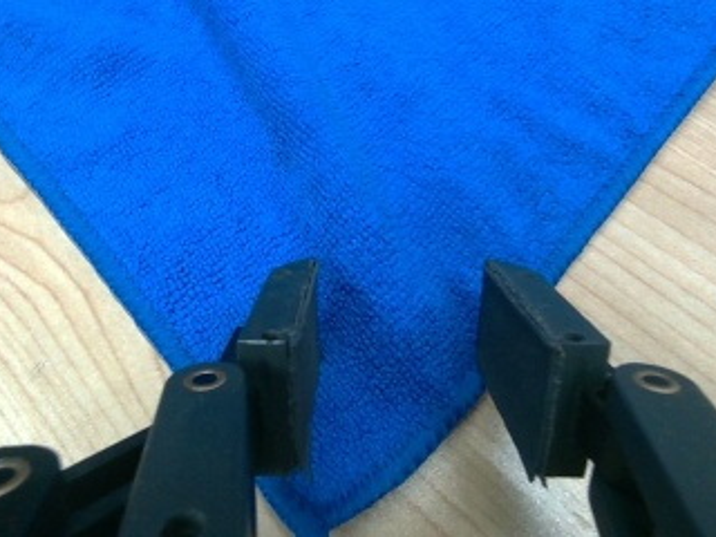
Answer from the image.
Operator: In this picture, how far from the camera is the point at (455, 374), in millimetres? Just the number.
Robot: 108
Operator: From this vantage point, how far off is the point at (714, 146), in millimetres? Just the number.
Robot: 138
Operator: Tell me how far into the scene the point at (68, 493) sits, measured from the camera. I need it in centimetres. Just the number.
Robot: 6
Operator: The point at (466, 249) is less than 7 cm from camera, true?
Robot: Nope.
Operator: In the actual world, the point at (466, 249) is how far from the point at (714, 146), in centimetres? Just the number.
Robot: 9
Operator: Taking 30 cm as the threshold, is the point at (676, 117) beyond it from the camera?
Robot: Nope.
